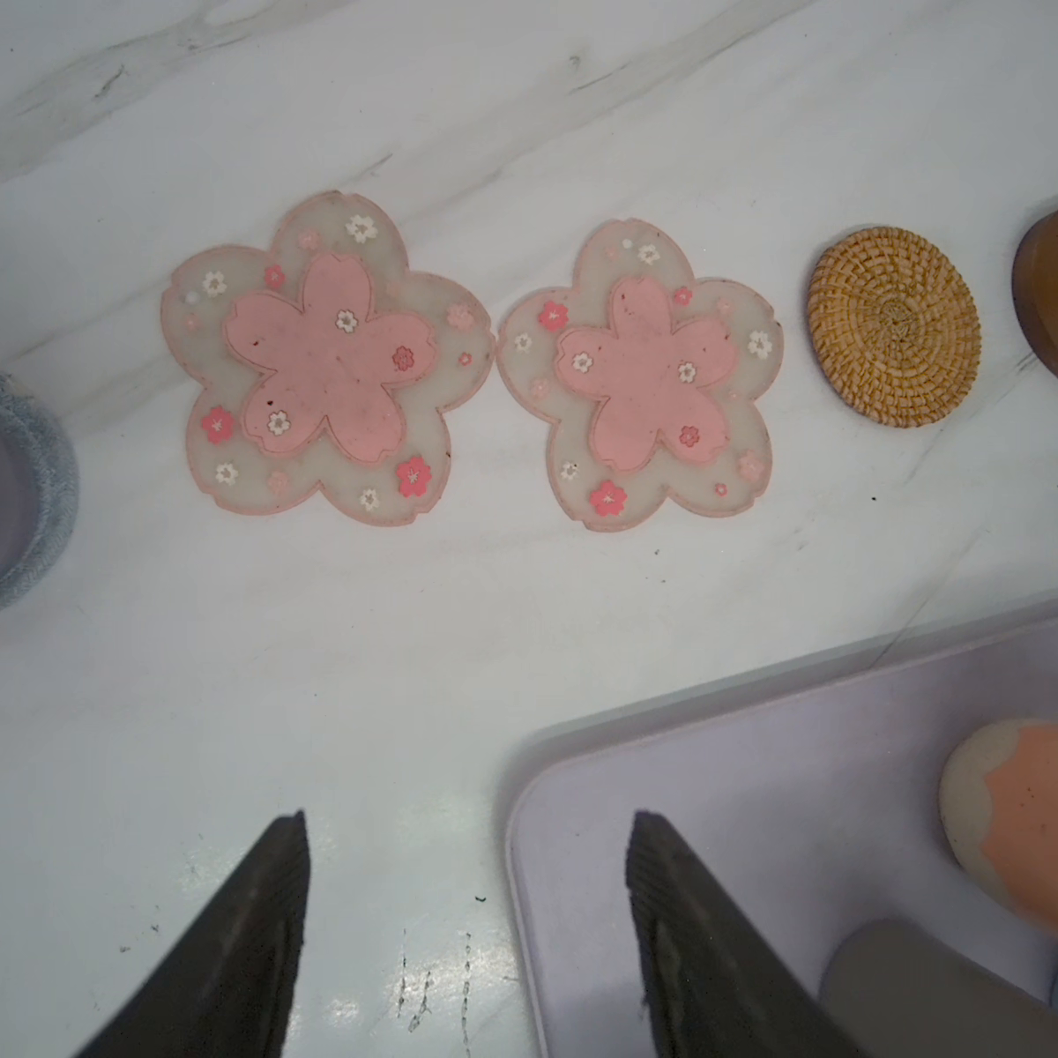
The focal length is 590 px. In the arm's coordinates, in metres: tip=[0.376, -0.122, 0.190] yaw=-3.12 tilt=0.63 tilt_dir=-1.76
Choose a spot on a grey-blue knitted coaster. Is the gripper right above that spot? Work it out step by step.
Grey-blue knitted coaster: at (24, 420)
Spot straight below the gripper: (412, 696)
Gap right in the picture: about -0.171 m
Gap up in the picture: about 0.113 m
Picture right, in the arm's axes = (cos(yaw), sin(yaw)) = (cos(-3.12), sin(-3.12)) = (-1.000, -0.022)
Picture up, in the arm's axes = (-sin(yaw), cos(yaw)) = (0.022, -1.000)
Move = gap right * picture right + gap up * picture up = -0.171 * (-1.000, -0.022) + 0.113 * (0.022, -1.000) = (0.173, -0.109) m
New position = tip + move = (0.376, -0.122) + (0.173, -0.109) = (0.549, -0.231) m
Distance to move = sqrt(0.173^2 + (-0.109)^2) = 0.204 m
Lined up (within 0.02 m)? 0.204 >= 0.02, so no
